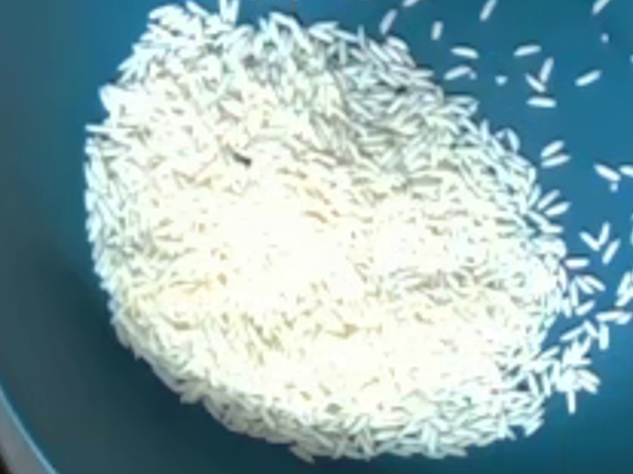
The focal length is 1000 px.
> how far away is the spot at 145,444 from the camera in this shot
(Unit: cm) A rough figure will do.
About 22 cm.
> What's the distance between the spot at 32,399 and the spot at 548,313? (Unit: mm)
About 124 mm.
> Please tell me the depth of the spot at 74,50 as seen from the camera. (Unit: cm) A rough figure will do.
About 22 cm.
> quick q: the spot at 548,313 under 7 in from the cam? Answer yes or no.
No.
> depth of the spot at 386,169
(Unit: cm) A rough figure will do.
About 24 cm.
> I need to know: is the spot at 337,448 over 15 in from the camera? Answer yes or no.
No.
